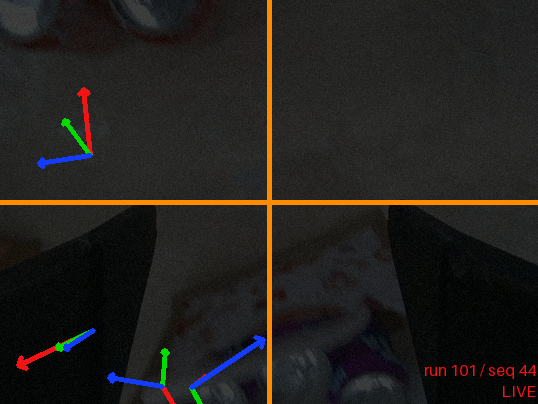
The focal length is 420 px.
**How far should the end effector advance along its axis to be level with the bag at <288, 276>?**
approx. 2.4 in

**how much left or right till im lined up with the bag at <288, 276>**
right 0.5 in

